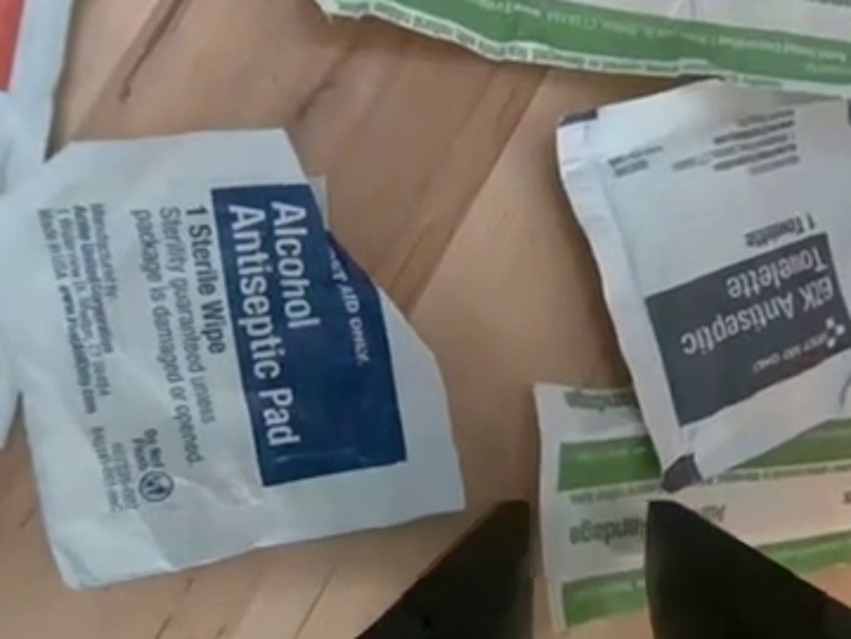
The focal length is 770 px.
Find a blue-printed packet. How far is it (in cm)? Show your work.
Position in the image: (235, 398)
Endpoints: (167, 138), (258, 547)
Size in pixels = √((258 − 167)² + (547 − 138)²) = 419 px
Real size ≈ 4.9 cm
Depth = focal length × real size ÷ size in pixels = 770 × 4.9 ÷ 419 = 9.0 cm
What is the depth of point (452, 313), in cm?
10.3
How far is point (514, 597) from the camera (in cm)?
8.2
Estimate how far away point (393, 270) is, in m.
0.10
